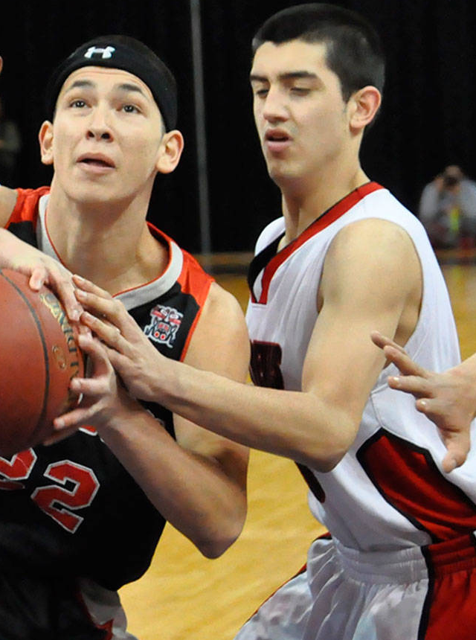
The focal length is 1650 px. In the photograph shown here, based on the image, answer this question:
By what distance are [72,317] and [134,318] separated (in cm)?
33

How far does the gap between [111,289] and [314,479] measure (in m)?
0.53

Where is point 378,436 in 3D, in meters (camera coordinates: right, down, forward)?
(0.26, 0.22, 3.07)

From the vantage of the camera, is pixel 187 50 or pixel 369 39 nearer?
pixel 369 39

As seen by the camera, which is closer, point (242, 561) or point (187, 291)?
point (187, 291)

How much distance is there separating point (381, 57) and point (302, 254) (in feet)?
1.56

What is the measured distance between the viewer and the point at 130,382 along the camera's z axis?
103 inches

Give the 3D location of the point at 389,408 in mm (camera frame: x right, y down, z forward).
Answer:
(280, 165, 3068)

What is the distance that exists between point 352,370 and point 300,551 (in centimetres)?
424

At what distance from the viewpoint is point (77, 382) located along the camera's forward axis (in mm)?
2562

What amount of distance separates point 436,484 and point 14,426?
0.90 m

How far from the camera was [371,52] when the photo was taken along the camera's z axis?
130 inches

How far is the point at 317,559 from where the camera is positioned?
10.8 feet

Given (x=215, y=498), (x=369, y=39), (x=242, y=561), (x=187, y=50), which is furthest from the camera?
(x=187, y=50)

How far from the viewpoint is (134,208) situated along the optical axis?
3.03 metres

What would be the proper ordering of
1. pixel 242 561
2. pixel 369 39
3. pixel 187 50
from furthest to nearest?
pixel 187 50 → pixel 242 561 → pixel 369 39

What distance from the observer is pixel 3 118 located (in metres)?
20.5

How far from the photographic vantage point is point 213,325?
2.96 metres

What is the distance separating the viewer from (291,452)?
2.76m

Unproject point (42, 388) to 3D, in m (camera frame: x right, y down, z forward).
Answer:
(-0.31, 0.11, 2.56)

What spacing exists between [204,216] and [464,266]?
13.9 feet

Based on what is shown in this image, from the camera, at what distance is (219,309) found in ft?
9.78
